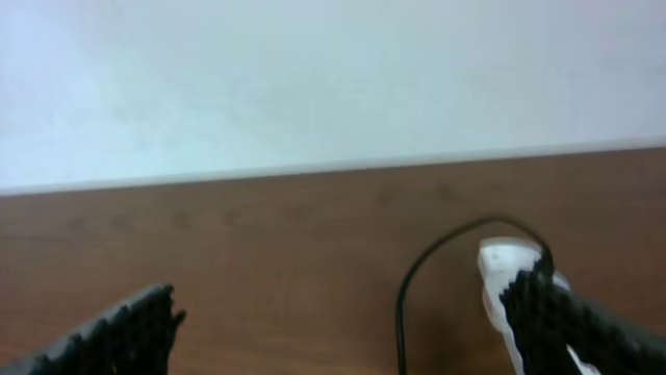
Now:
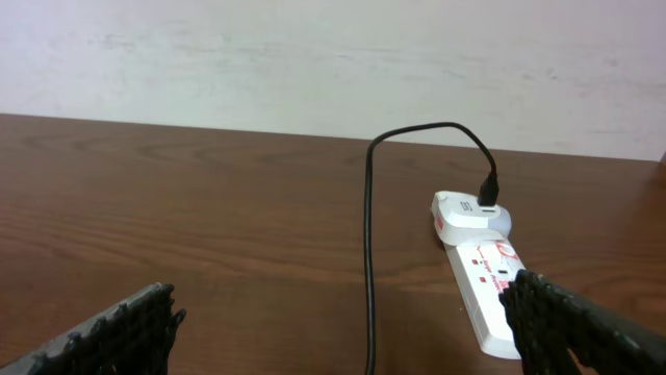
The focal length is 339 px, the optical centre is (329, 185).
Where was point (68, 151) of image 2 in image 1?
[106, 229]
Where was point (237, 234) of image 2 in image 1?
[275, 326]
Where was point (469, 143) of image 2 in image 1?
[516, 152]
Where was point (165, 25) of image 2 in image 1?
[168, 84]
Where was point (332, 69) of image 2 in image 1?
[348, 98]
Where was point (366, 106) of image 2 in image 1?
[392, 129]
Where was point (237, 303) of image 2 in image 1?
out of view
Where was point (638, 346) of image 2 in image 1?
on the gripper
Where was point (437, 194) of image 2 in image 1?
[483, 251]
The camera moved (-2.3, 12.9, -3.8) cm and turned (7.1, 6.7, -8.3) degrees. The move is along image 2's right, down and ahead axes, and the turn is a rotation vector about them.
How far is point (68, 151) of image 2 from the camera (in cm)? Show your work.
Same point in image 1: (106, 229)
Lens distortion: small
With the camera's turn undone = (106, 229) rotated by (-7.1, -6.7, 8.3) degrees = (31, 239)
Parallax in y = 239 - 151 = 88 px
Pixels from centre = 239 - 185 = 54 px
Depth = (focal length * move down - pixels from centre * move ahead) / parallax = (339 * 12.9 - 54 * (-3.8)) / 88 = (4373.1 - (-205.2)) / 88 = 4578.3 / 88 = 52.0 cm
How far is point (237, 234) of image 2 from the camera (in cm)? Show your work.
Same point in image 1: (275, 326)
Lens distortion: small
With the camera's turn undone = (275, 326) rotated by (-7.1, -6.7, 8.3) degrees = (204, 370)
Parallax in y = 370 - 234 = 136 px
Pixels from centre = 370 - 185 = 185 px
Depth = (focal length * move down - pixels from centre * move ahead) / parallax = (339 * 12.9 - 185 * (-3.8)) / 136 = (4373.1 - (-703)) / 136 = 5076.1 / 136 = 37.3 cm
